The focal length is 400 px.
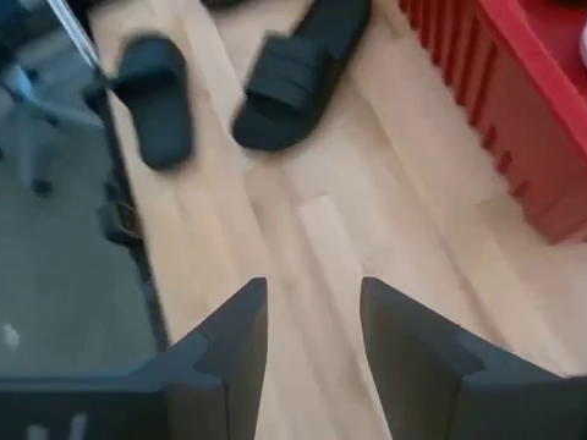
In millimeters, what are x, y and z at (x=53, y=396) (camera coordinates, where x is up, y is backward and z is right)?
(-15, -33, -21)

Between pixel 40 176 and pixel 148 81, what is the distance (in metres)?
1.41

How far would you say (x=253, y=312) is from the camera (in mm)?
81

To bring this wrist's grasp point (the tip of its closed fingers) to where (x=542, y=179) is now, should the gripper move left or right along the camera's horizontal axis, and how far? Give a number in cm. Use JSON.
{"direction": "right", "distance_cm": 20.2}

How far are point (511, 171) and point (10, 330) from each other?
173.2cm

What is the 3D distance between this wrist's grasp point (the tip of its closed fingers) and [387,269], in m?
0.34

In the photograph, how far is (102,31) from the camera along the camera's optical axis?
2.131 feet

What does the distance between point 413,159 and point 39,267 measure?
156.0cm

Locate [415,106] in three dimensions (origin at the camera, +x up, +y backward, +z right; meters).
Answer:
(0.138, -0.484, 0.147)

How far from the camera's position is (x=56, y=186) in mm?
1607

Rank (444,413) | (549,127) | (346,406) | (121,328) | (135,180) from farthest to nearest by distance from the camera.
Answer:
1. (121,328)
2. (135,180)
3. (346,406)
4. (549,127)
5. (444,413)

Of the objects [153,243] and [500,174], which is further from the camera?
[153,243]

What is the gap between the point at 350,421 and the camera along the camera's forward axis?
1.308 feet

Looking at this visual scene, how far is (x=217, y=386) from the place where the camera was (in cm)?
5.3

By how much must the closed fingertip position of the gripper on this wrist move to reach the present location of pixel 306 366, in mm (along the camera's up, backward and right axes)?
(-138, -314, 7)

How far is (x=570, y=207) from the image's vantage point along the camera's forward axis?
1.046 ft

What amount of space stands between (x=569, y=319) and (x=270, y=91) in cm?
39.5

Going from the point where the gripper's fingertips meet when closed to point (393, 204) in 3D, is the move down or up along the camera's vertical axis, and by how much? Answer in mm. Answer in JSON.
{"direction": "up", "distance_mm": 37}

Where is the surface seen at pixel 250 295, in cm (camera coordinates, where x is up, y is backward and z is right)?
(-1.8, -9.2, -1.0)

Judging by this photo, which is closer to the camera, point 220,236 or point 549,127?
point 549,127

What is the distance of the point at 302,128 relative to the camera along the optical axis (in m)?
0.49

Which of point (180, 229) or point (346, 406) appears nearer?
point (346, 406)

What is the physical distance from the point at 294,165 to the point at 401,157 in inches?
5.12

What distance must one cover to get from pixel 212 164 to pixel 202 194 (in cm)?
4.4

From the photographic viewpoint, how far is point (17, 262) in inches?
60.51

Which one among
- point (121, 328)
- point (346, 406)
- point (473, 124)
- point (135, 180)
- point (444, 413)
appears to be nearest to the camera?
point (444, 413)

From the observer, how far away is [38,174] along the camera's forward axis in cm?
164.8
